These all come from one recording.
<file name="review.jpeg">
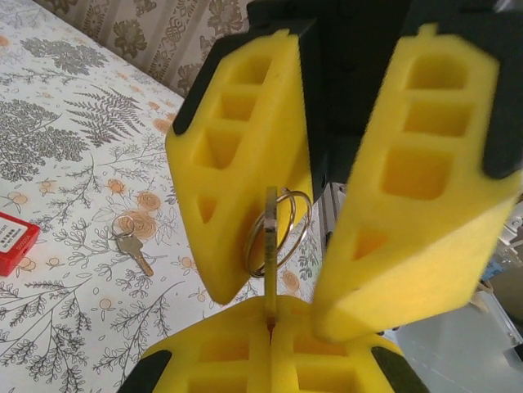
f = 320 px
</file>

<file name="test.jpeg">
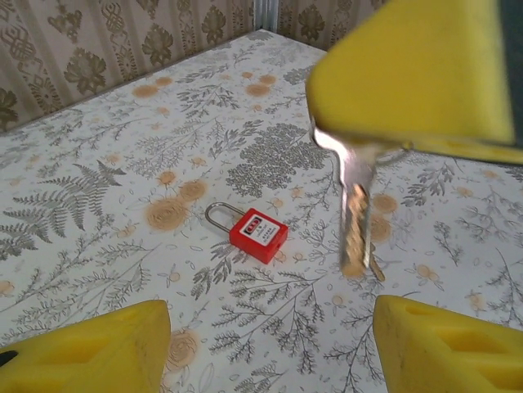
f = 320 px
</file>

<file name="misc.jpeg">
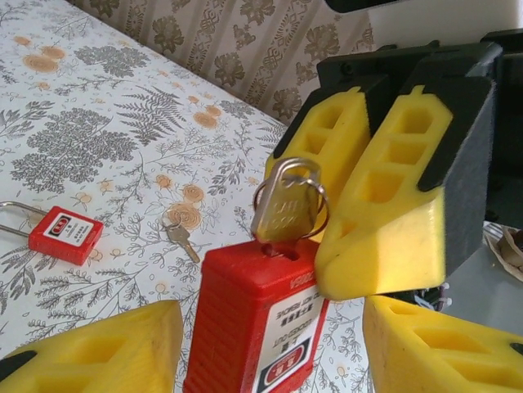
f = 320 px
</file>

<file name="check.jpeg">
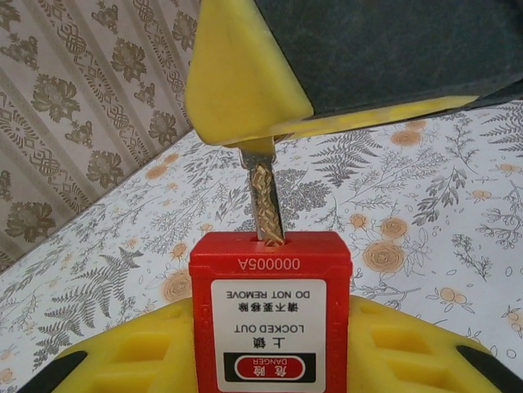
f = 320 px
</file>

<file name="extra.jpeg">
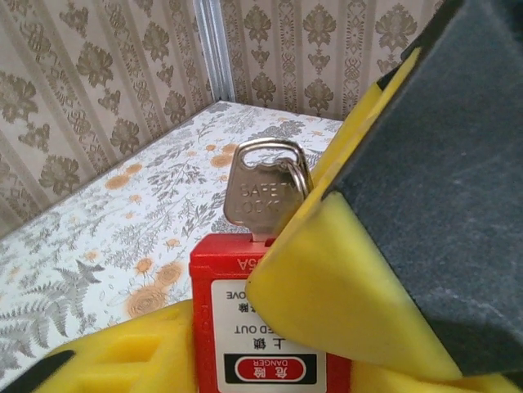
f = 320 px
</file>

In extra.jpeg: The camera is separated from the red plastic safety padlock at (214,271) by 75mm.
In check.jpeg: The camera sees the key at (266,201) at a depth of 82mm.
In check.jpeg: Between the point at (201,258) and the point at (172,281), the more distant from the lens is the point at (172,281).
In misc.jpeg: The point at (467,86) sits 88mm from the camera.
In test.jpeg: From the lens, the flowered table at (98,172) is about 382mm away.
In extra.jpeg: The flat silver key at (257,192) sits 84mm from the camera.
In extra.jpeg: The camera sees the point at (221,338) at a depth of 77mm.
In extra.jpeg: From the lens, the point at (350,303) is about 49mm away.
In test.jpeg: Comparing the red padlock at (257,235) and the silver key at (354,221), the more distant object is the red padlock.
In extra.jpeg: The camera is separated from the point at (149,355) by 71mm.
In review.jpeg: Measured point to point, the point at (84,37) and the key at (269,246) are 658mm apart.
